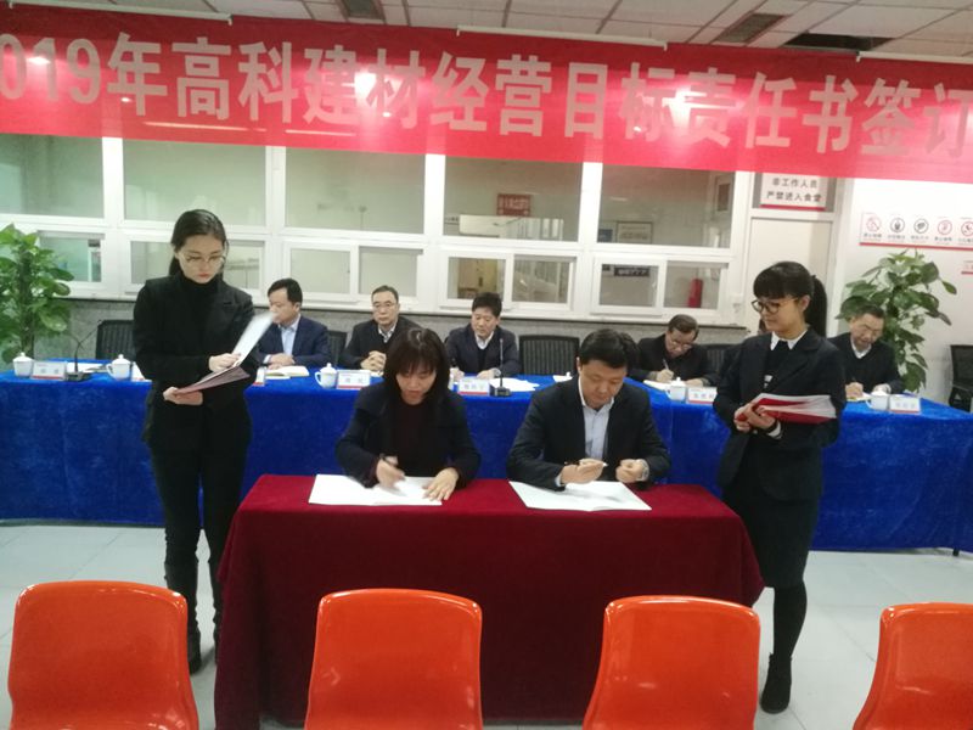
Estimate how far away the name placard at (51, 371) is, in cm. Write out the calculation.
Edge pixels: (31, 370), (67, 371)
True size across the view ≈ 19.6 cm
Size in the image = √((67 − 31)² + (371 − 370)²) = 36 px
Focal length ≈ 760 px
Depth = focal length × true size / size in the image = 760 × 19.6 / 36 = 413.8 cm
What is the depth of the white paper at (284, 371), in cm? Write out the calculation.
Edge pixels: (265, 374), (309, 371)
True size across the view ≈ 26.2 cm
Size in the image = √((309 − 265)² + (374 − 371)²) = 44 px
Depth = focal length × true size / size in the image = 760 × 26.2 / 44 = 452.5 cm
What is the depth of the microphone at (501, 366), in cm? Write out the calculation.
Edge pixels: (504, 329), (498, 396)
True size across the view ≈ 37.1 cm
Size in the image = √((504 − 498)² + (396 − 329)²) = 67 px
Depth = focal length × true size / size in the image = 760 × 37.1 / 67 = 420.8 cm
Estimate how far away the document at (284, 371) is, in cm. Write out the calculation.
Edge pixels: (265, 374), (309, 371)
True size across the view ≈ 26.2 cm
Size in the image = √((309 − 265)² + (374 − 371)²) = 44 px
Depth = focal length × true size / size in the image = 760 × 26.2 / 44 = 452.5 cm
